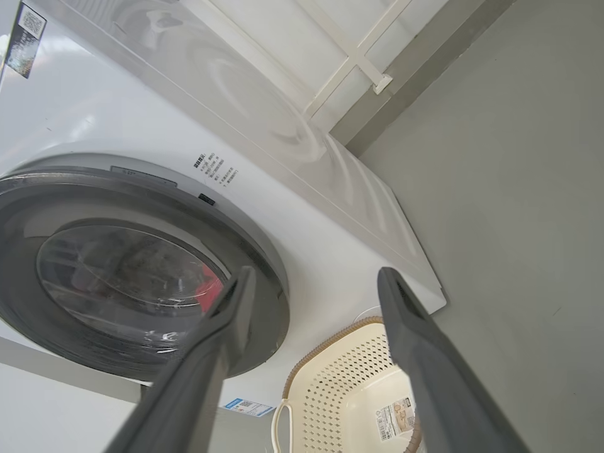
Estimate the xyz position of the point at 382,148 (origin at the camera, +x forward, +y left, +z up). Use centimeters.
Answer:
(102.9, -27.0, 26.1)

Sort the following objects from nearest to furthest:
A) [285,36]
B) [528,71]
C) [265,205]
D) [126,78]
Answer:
1. [126,78]
2. [265,205]
3. [528,71]
4. [285,36]

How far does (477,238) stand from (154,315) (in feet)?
2.134

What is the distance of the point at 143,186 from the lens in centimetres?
33.6

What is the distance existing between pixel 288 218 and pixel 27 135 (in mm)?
316

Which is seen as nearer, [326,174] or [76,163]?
[76,163]

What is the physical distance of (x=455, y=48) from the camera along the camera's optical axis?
3.045 ft

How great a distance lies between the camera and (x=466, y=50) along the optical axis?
920 millimetres

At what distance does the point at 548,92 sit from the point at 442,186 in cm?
27.5

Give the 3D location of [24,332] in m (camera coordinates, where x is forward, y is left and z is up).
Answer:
(0.497, 0.461, -0.176)

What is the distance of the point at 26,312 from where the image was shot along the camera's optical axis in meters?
0.484

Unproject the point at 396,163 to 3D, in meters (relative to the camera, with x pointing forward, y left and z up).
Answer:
(0.925, -0.282, 0.191)

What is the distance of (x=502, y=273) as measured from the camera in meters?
0.505

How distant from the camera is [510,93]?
2.269ft

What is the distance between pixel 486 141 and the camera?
2.240 feet

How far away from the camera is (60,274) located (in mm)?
504

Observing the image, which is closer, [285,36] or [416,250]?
[416,250]

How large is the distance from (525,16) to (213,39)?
0.812m

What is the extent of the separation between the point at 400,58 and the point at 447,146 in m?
0.502

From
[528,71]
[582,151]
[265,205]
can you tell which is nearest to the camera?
[265,205]

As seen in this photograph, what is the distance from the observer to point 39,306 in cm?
49.1

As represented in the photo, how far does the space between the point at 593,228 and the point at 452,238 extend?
0.230 m

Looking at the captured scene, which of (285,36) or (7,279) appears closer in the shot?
(7,279)
